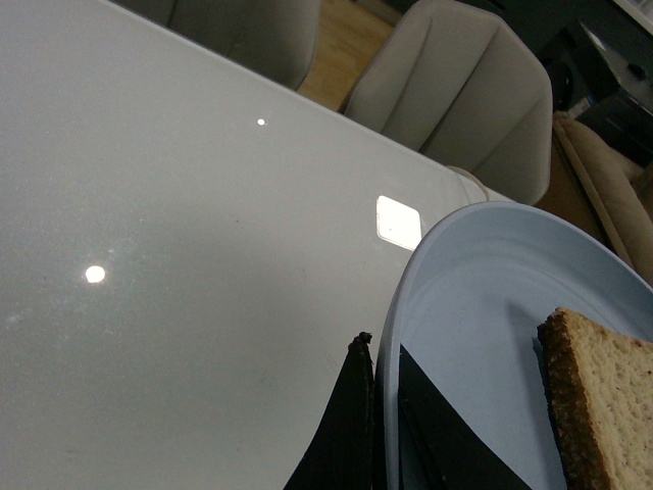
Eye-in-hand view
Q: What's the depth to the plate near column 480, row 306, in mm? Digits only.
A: 147
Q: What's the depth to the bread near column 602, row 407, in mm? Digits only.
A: 127
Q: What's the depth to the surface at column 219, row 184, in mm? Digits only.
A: 441
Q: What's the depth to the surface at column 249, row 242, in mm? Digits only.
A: 419
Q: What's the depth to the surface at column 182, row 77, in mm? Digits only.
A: 505
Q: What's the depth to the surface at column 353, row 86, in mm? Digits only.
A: 697
